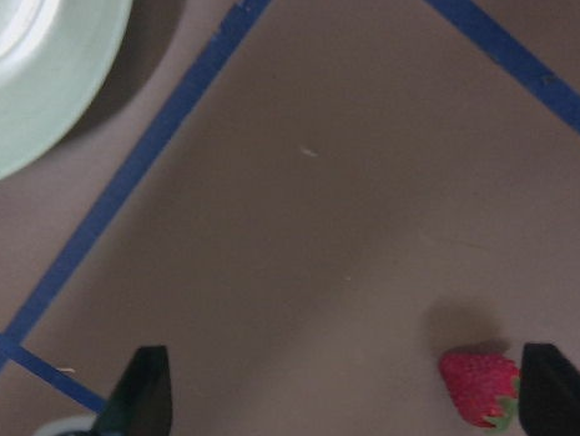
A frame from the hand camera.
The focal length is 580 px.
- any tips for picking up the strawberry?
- grip gently, it bruises easily
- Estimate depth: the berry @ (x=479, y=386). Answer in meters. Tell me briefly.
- Its depth is about 0.233 m.
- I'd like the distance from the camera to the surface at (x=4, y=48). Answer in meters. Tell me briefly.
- I'd say 0.213 m.
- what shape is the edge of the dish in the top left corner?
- curved, like a circle
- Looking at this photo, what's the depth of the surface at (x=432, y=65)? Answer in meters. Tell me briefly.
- Estimated at 0.208 m.
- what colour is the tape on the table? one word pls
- Blue
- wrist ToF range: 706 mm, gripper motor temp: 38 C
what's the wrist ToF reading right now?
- The wrist ToF is reading 706 mm.
